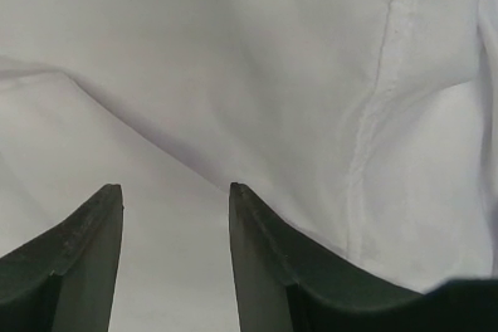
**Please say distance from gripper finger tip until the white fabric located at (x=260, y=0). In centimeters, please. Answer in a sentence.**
Measured at the fingertips, my distance to the white fabric located at (x=260, y=0) is 9.0 cm.

